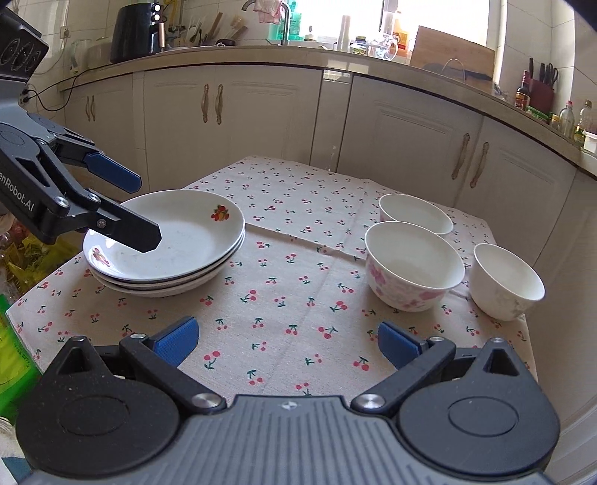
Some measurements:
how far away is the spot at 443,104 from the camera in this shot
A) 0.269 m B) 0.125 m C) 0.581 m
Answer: C) 0.581 m
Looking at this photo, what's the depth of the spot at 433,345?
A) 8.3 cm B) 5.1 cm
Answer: A) 8.3 cm
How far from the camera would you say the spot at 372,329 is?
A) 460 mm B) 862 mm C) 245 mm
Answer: C) 245 mm
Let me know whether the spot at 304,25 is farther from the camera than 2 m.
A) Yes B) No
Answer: B) No
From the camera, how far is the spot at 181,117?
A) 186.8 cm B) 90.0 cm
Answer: B) 90.0 cm
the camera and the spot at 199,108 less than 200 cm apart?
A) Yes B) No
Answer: A) Yes
